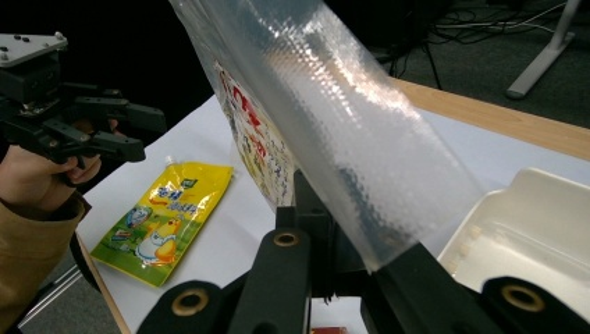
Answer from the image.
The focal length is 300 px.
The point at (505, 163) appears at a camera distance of 38.3 centimeters.
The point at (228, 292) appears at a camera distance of 6.2 centimeters.
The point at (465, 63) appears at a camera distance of 151.0 centimeters.
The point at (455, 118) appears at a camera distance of 46.6 centimeters.
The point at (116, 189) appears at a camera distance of 53.7 centimeters.
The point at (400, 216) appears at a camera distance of 6.0 centimeters.
